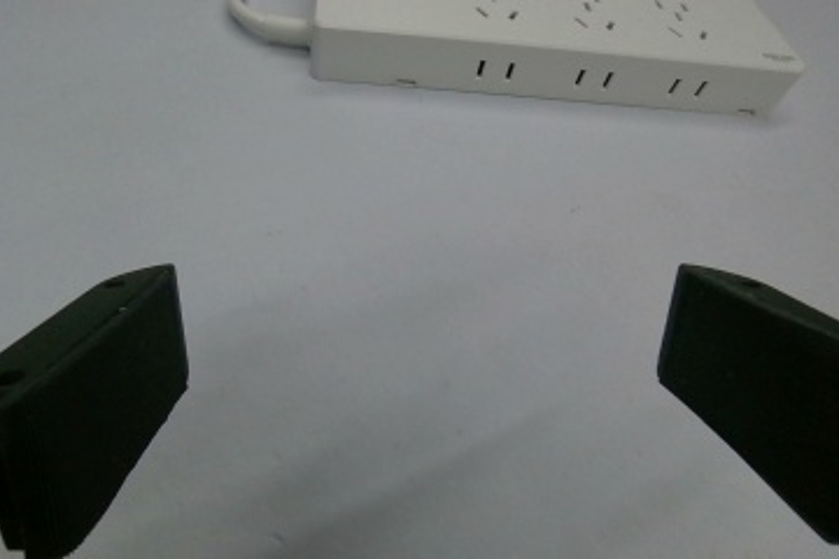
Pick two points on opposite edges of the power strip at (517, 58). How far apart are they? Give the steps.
True size ≈ 21.2 cm
Edges: (311, 58), (798, 58)
Size in pixels = 798 - 311 = 487 px
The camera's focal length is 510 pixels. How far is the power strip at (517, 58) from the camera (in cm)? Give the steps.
Depth = focal length × true size / size in pixels = 510 × 21.2 / 487 = 22.2 cm
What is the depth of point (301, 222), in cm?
17.2
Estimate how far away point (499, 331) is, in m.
0.16
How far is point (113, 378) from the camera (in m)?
0.07
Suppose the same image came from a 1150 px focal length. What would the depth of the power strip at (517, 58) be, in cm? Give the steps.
Depth = focal length × true size / size in pixels = 1150 × 21.2 / 487 = 50.1 cm
